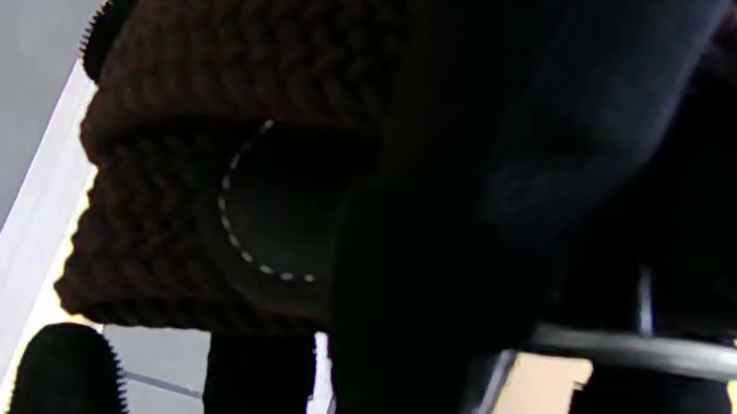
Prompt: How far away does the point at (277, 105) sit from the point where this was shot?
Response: The z-distance from the camera to the point at (277, 105) is 9.1 cm.

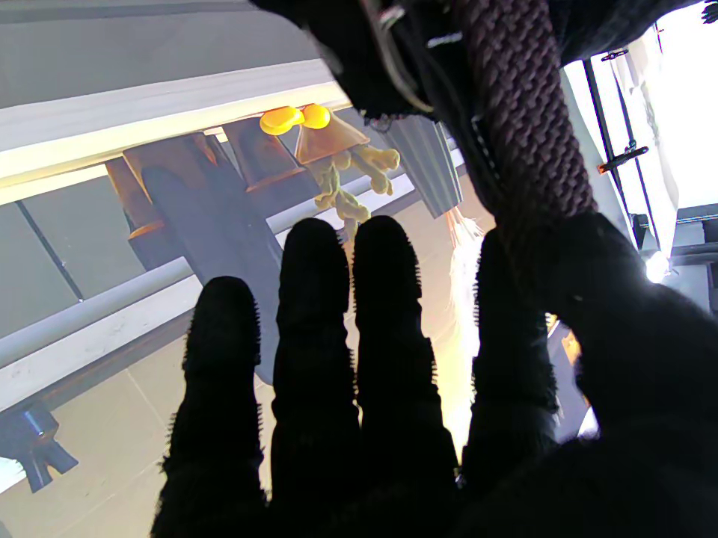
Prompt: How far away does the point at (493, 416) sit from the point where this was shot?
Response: The z-distance from the camera to the point at (493, 416) is 10.1 cm.

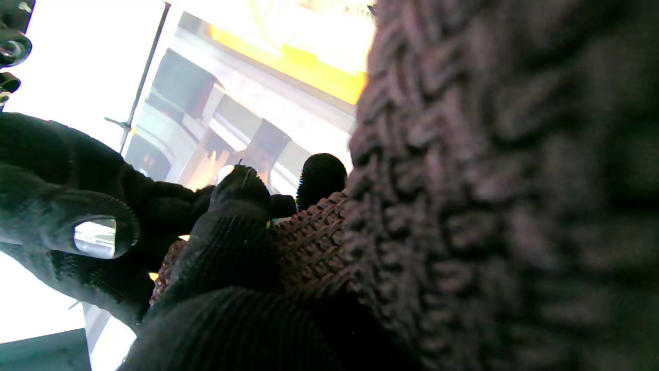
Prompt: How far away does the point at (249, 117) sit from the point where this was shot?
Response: The z-distance from the camera to the point at (249, 117) is 68.2 cm.

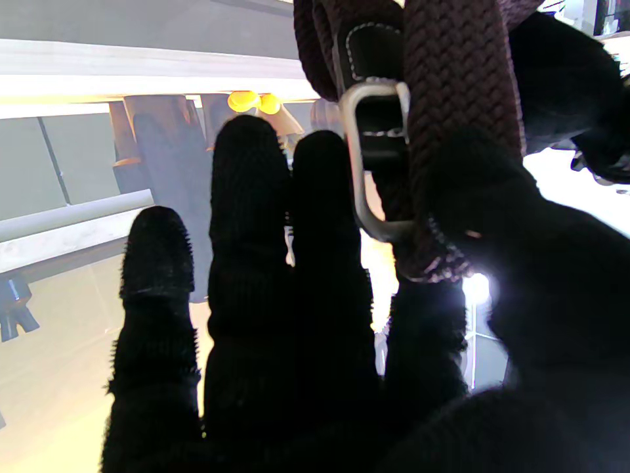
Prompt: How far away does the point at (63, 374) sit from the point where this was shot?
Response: The z-distance from the camera to the point at (63, 374) is 35.4 cm.

